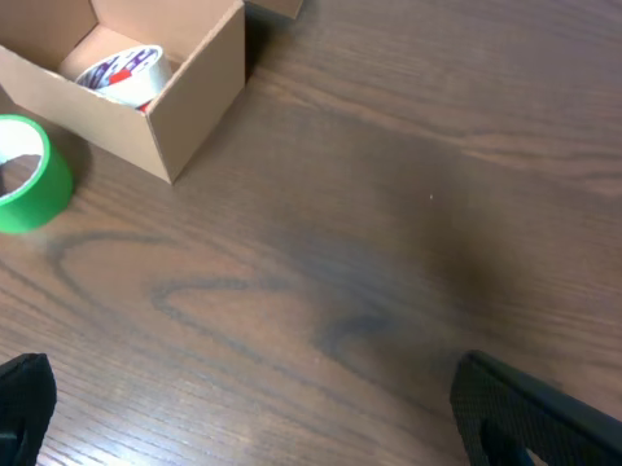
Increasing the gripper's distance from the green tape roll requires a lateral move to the right.
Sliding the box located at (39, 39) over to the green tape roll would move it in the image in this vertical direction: down.
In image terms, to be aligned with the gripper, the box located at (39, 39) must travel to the right.
